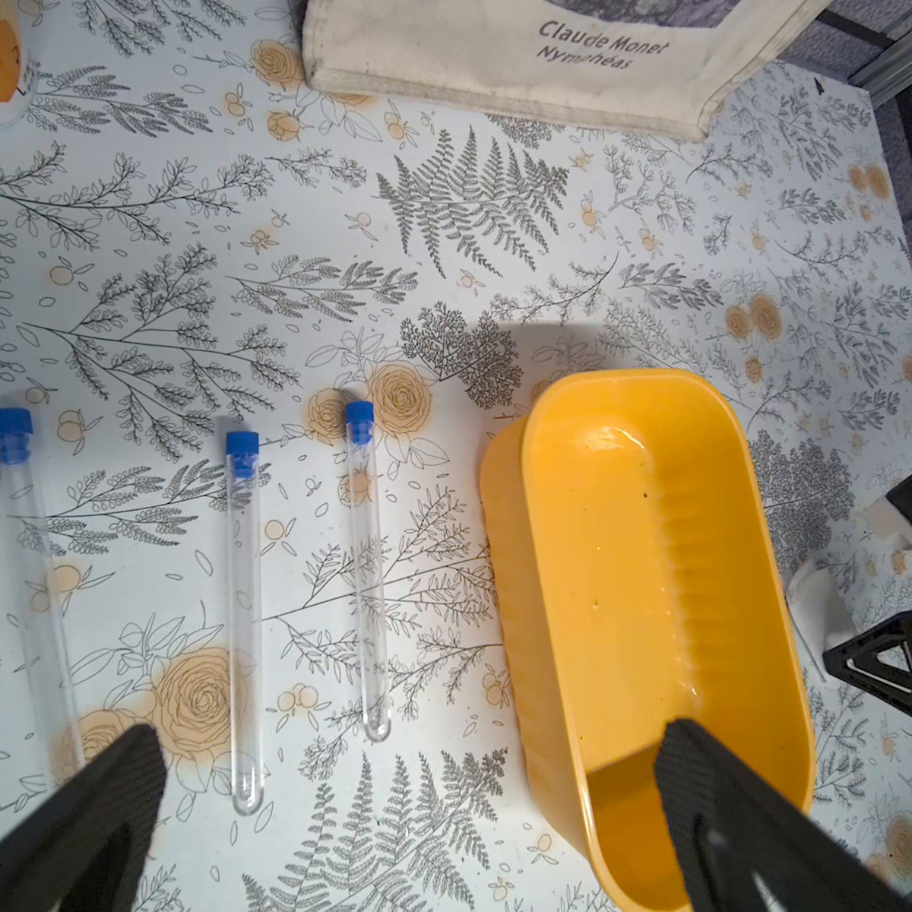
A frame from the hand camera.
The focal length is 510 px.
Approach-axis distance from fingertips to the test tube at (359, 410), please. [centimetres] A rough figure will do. 19
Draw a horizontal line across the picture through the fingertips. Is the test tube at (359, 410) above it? yes
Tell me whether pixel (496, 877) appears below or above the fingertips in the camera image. below
